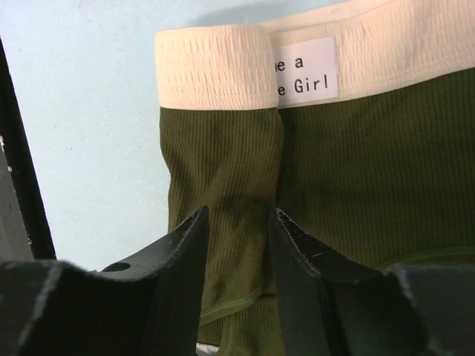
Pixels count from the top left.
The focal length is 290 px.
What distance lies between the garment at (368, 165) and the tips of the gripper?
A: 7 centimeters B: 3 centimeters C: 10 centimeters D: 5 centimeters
A
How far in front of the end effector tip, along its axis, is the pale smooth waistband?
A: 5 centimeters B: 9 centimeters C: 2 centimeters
A
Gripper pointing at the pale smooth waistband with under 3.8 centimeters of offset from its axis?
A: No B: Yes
A
